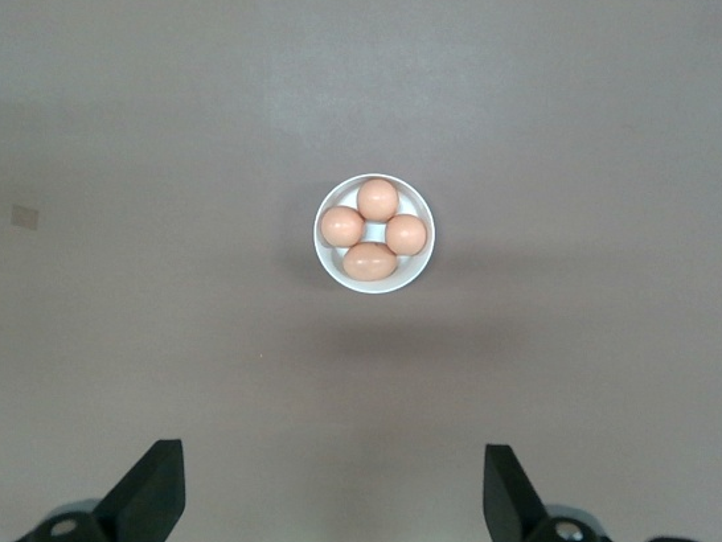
The gripper needs to line up with the egg at x=366, y=262; what side-to-side move does that take, in inches? Count right as positive. -> 0.3
From fingertips to the white bowl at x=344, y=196, what's the distance, in inches? -> 15.2
How much more must the gripper move forward for its fingers to be level with the egg at x=366, y=262, in inches? -> 14.0
